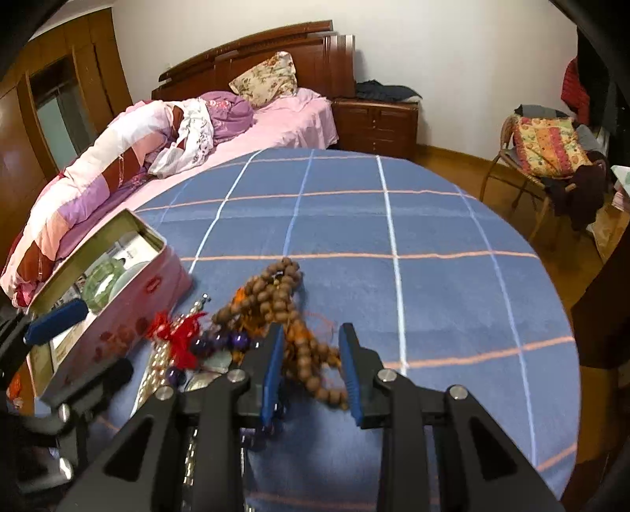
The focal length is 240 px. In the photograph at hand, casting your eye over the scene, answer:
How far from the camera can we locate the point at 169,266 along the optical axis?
0.566 ft

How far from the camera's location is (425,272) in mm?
171

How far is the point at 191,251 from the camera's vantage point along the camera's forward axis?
8.86 inches

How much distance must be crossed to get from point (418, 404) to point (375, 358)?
0.101 feet

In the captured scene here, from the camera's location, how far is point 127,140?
24.29 inches

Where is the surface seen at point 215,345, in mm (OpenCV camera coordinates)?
(-58, 48, 140)

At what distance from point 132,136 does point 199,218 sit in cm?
78.3

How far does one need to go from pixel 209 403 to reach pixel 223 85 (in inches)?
82.47

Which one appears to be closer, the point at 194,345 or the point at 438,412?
the point at 438,412

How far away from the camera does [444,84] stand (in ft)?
3.65

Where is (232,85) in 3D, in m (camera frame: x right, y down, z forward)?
(-0.530, -1.313, 1.298)

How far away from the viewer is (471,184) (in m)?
1.28

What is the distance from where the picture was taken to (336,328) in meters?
0.16

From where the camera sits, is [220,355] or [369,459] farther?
[220,355]

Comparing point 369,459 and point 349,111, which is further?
point 349,111

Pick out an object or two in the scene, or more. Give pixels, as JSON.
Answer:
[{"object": "brown bead strand", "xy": [276, 292]}]

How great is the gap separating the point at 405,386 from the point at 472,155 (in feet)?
6.80

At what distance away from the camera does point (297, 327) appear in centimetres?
13.5
